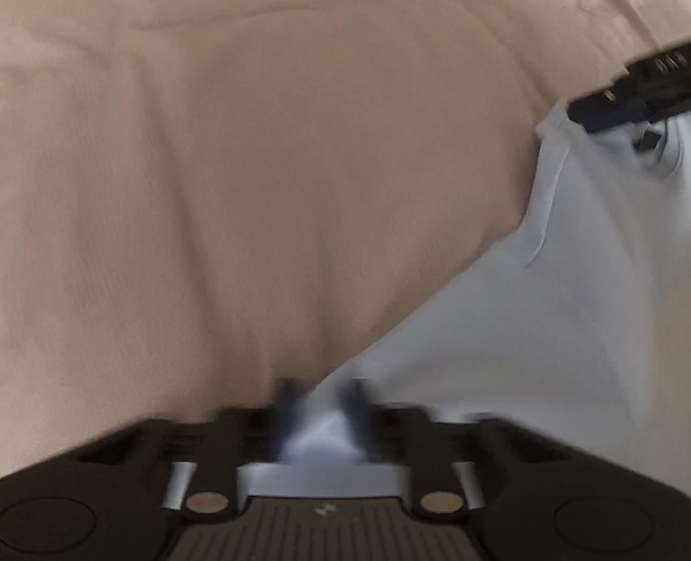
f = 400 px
distance from the point at x=146, y=70 to the collar seen at x=650, y=138? No need to be exact. About 36 cm, straight-line.
Along the viewing direction, how far away is the collar seen at x=650, y=138? No need to be exact. 24 cm from the camera.
Depth to the point at x=626, y=136, please. No need to be exact. I'd estimate 24 cm.
What distance is the point at x=582, y=47 from the camera at? No need to be exact. Its depth is about 28 cm.
what depth is the point at x=43, y=297 at
No need to be exact. About 14 cm.
